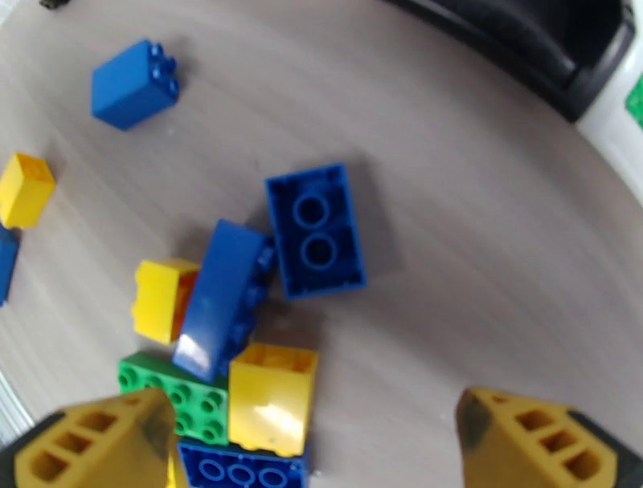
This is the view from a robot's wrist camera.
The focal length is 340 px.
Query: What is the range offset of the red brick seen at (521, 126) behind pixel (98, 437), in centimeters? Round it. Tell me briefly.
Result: I can't spot any red brick.
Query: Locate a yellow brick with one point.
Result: (269, 397)
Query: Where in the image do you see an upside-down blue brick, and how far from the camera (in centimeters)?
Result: (316, 230), 13cm
